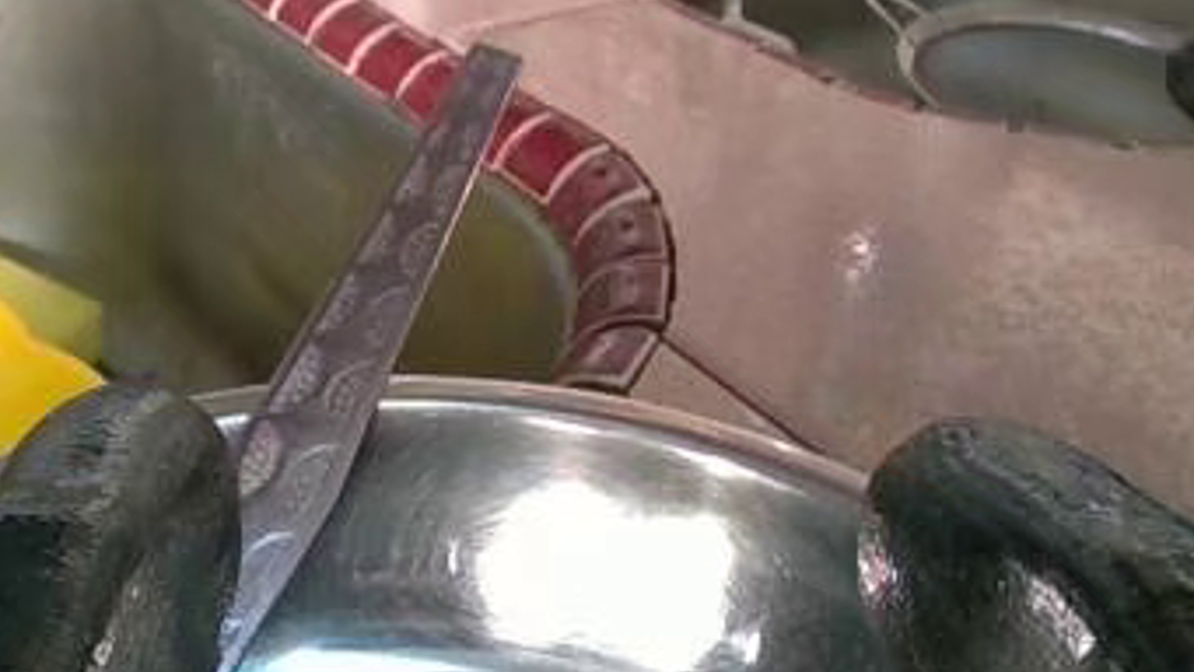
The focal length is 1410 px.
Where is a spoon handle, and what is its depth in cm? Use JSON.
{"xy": [365, 302], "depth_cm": 17.0}
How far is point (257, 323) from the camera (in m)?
0.423
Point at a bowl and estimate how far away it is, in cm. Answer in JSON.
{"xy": [512, 607], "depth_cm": 16.1}
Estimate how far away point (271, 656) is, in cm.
15.4
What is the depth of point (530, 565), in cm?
16.1
